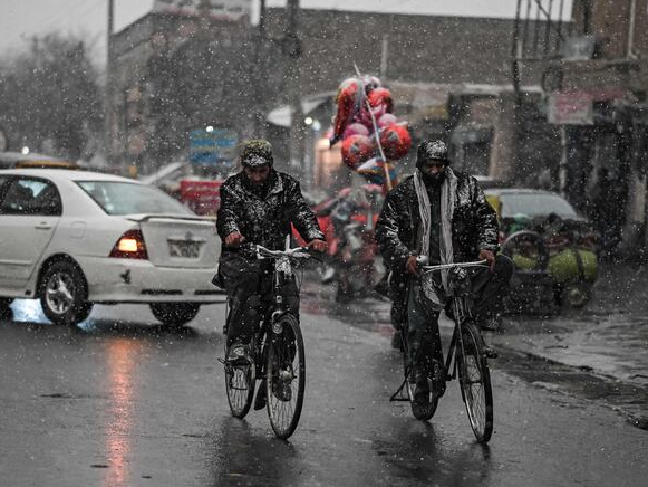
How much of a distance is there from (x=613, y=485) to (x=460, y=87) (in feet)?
121

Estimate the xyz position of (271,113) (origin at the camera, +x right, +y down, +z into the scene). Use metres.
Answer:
(-1.84, -4.56, 50.25)

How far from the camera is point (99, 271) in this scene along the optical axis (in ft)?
44.0

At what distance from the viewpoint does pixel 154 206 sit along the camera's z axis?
14174 mm

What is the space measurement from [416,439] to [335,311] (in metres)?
9.32

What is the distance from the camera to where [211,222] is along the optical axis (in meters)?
13.8

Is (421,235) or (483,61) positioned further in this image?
(483,61)

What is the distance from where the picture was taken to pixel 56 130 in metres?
77.8

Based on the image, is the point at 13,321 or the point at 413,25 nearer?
the point at 13,321

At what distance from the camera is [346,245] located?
18532 millimetres

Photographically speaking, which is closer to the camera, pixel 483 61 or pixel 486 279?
pixel 486 279

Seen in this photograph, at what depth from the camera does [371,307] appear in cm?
1808

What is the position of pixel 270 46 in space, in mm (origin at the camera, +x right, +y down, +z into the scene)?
(-2251, -8281, 60239)

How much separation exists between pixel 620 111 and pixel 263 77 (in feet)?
83.9

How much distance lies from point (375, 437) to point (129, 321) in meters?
7.09

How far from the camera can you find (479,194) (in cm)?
864

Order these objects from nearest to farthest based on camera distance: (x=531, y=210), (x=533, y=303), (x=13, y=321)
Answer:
(x=13, y=321)
(x=533, y=303)
(x=531, y=210)

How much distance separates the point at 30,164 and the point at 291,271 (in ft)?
72.0

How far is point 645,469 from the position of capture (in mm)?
7553

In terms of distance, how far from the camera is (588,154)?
33265 mm

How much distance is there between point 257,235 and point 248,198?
0.74 feet

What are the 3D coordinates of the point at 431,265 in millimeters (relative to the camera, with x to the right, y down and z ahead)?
(632, 128, 8499)

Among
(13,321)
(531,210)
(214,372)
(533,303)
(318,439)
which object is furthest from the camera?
(531,210)
